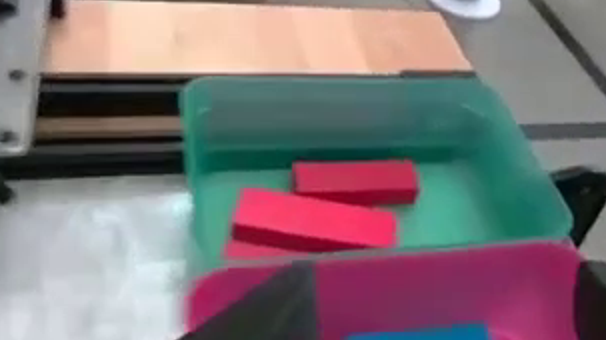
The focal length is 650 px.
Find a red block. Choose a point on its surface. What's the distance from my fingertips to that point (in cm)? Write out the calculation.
Where the fingertips would meet: at (448, 290), depth ≈ 10.9 cm
Red block: at (289, 221), depth ≈ 35.7 cm
Ahead = object depth - fingertip depth = 35.7 - 10.9 = 24.8 cm
Right of the fingertips ≈ -6.3 cm
Down from the fingertips ≈ 0.4 cm
Distance = √(ahead² + right² + down²) = √(24.8² + (-6.3)² + 0.4²) = 25.6 cm
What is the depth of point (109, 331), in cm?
31.0
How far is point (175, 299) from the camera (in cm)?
33.0
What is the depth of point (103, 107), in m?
0.41
